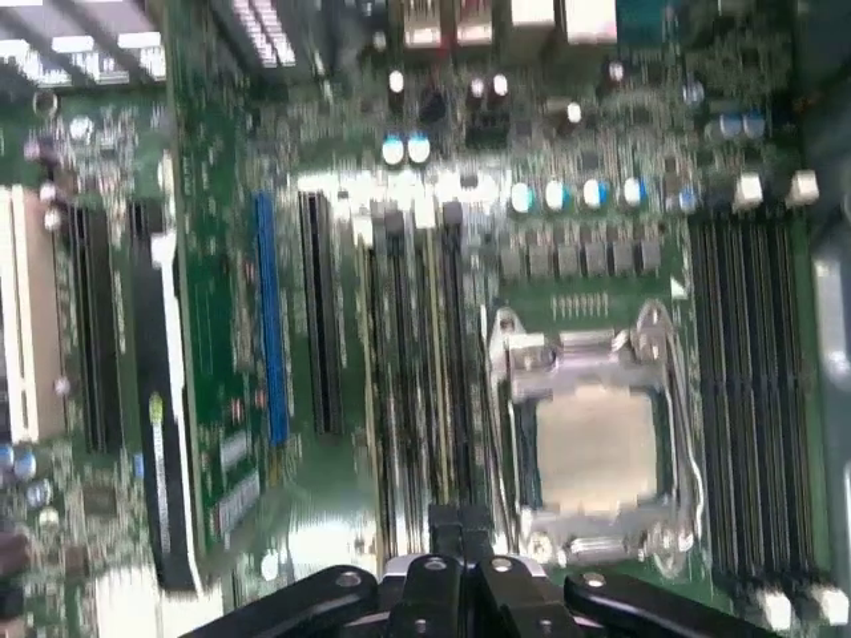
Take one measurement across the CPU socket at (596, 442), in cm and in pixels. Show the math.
Real span ≈ 8.5 cm
Endpoints: (588, 331), (605, 560)
Apparent span = √((605 − 588)² + (560 − 331)²) = 230 px
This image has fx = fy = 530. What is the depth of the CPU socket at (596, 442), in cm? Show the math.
Depth = focal length × real span ÷ apparent span = 530 × 8.5 ÷ 230 = 19.6 cm
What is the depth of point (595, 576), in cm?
11.2
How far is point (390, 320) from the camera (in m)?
0.194
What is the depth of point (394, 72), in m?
0.193
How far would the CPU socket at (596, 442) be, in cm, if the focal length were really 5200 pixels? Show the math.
Depth = focal length × real span ÷ apparent span = 5200 × 8.5 ÷ 230 = 192.2 cm
